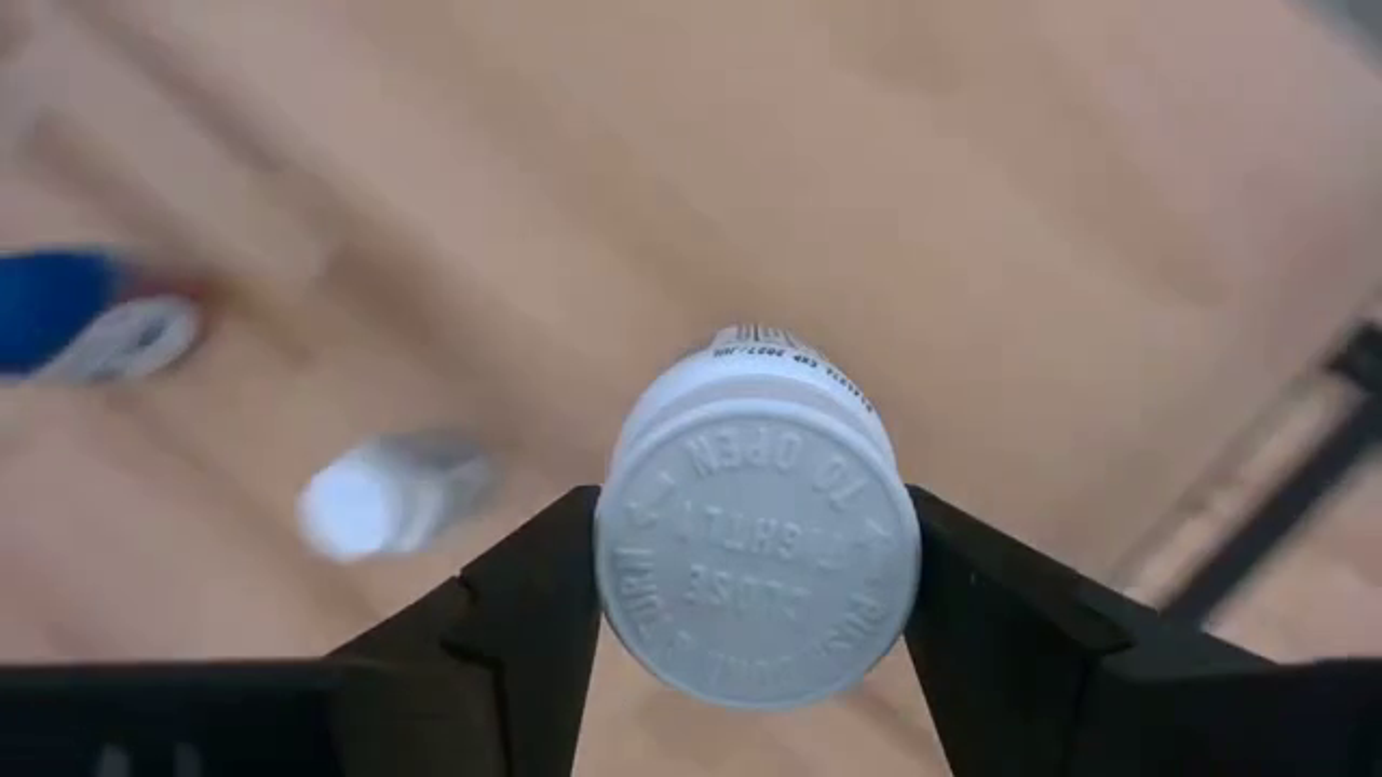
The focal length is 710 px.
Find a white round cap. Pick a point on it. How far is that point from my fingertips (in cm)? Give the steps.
Where the fingertips would meet: at (752, 514), depth ≈ 10.9 cm
White round cap: at (353, 503), depth ≈ 27.5 cm
Ahead = object depth − fingertip depth = 27.5 − 10.9 = 16.6 cm
Right of the fingertips ≈ -14.0 cm
Down from the fingertips ≈ 2.4 cm
Straight-line distance = √(ahead² + right² + down²) = √(16.6² + (-14.0)² + 2.4²) = 21.8 cm
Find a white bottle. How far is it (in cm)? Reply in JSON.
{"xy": [411, 482], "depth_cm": 28.4}
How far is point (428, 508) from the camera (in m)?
0.292
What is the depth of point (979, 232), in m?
0.189
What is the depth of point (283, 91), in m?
0.359
